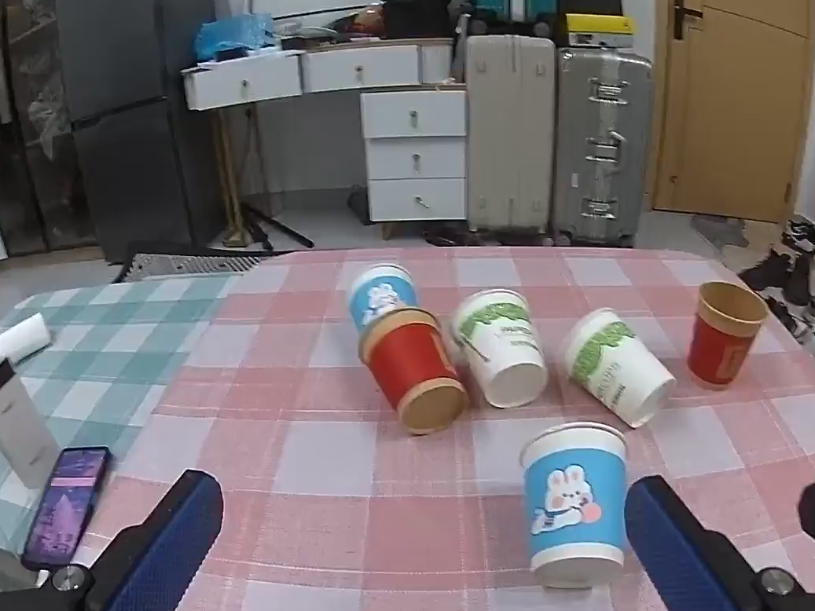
### Looking at the phone at x=70, y=496, would the blue bunny cup at x=572, y=465 have to come closer to the camera or go farther from it to end up there?
Options: closer | farther
farther

### Answer right or left: where is the red cup at x=401, y=344 relative to the phone at x=70, y=496 in the photo?
Options: left | right
right

### Compared with the blue bunny cup at x=572, y=465, is the red cup at x=401, y=344 on the right or the left in the picture?
Options: right | left
left

